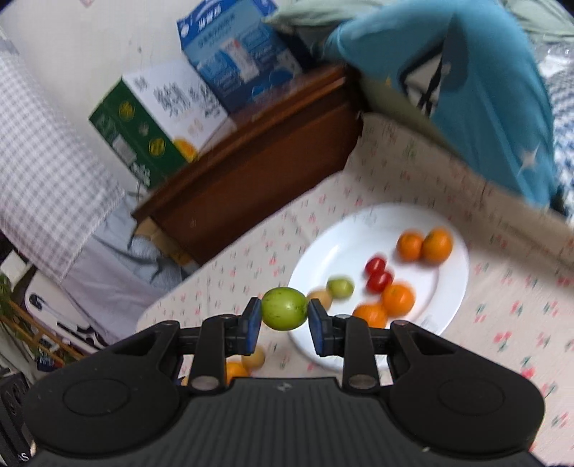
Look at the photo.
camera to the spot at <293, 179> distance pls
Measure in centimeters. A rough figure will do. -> 47 centimeters
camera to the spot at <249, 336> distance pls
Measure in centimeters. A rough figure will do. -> 10 centimeters
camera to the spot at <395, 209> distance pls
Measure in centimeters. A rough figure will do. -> 31 centimeters
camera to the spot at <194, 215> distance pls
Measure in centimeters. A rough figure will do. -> 50 centimeters
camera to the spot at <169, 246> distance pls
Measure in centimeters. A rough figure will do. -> 69 centimeters
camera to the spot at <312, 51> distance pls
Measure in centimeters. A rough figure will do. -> 53 centimeters
